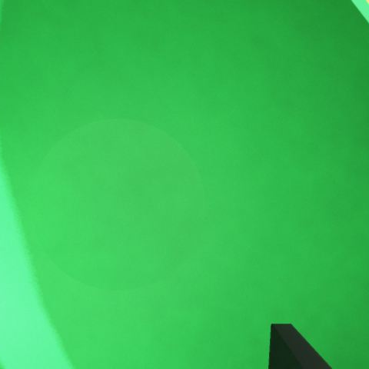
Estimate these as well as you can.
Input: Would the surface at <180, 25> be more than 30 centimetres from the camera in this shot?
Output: no
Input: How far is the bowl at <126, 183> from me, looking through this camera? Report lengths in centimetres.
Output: ~19 centimetres
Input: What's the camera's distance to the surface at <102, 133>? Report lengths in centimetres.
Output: ~19 centimetres
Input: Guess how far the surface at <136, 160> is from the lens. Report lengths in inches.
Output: ~8 inches
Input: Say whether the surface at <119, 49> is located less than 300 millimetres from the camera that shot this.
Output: yes
